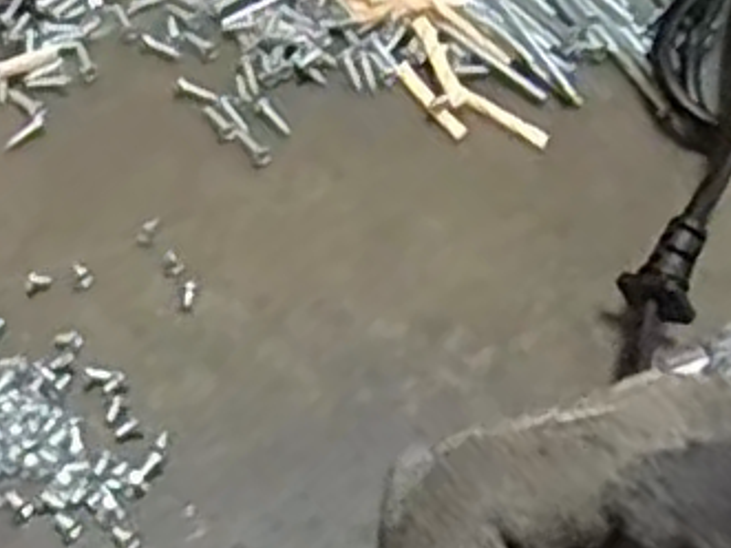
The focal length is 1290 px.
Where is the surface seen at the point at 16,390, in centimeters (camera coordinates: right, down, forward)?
(-8.9, 3.0, 32.4)

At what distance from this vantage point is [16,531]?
306 millimetres

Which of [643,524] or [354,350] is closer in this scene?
[643,524]

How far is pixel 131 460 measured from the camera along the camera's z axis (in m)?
0.320

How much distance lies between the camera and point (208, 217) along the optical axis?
0.365 meters

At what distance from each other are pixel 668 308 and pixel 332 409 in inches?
3.63

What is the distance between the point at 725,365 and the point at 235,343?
0.132 metres

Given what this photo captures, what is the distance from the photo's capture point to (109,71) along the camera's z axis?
0.388 metres

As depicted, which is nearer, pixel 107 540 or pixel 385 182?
pixel 107 540

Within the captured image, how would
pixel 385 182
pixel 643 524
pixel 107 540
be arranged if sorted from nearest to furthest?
pixel 643 524
pixel 107 540
pixel 385 182

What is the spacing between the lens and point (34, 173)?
365mm

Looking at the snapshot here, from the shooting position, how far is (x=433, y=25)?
1.340ft

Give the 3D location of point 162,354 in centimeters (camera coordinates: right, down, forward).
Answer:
(-5.4, 2.1, 34.1)

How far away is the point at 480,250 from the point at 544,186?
0.103ft

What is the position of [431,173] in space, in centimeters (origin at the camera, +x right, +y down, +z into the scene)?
(2.0, -3.0, 38.9)

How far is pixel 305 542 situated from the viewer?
1.045 feet

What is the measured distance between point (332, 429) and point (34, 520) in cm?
7.9

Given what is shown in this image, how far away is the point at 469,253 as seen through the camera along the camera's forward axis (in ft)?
1.230

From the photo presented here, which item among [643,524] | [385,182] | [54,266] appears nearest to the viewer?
[643,524]

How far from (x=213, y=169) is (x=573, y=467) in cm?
18.9

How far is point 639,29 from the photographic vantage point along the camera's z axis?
0.422 metres

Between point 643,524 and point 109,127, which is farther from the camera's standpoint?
point 109,127

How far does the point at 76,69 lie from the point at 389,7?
0.335ft
